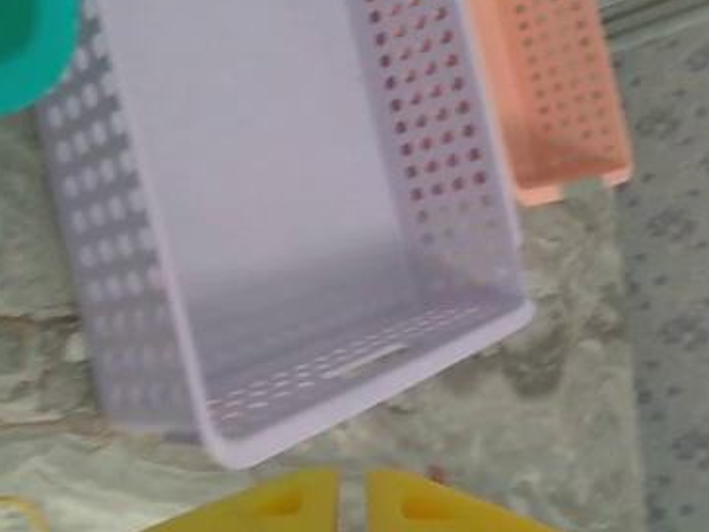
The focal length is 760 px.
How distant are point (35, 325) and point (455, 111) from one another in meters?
0.272

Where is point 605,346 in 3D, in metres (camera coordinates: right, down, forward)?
(0.233, 0.074, 0.718)

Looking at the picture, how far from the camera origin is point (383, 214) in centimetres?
49.1

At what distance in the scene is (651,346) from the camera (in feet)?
2.687

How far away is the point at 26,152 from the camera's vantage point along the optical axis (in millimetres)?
317

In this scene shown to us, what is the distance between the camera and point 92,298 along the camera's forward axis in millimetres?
312

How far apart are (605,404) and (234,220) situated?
1.453 feet

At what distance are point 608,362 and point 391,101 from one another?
14.70 inches

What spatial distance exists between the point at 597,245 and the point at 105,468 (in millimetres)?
549

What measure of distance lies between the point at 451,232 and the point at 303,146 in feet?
0.357

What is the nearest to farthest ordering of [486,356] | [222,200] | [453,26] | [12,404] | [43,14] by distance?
[43,14], [12,404], [222,200], [453,26], [486,356]

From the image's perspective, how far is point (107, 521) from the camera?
32.4 cm

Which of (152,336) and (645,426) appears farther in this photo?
(645,426)

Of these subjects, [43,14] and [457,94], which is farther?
[457,94]

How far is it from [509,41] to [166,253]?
1.571ft

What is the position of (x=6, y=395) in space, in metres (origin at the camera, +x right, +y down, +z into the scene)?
(-0.137, 0.051, 0.299)

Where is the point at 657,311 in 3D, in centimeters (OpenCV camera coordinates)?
(32.3, 4.8, 82.1)

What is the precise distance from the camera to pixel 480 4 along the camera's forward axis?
0.634m

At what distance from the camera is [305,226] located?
0.437 meters

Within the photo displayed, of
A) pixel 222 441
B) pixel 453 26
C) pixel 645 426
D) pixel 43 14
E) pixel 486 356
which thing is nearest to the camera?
pixel 43 14

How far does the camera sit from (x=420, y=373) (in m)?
0.366

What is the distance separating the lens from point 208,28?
40.1 cm

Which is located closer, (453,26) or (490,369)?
(453,26)
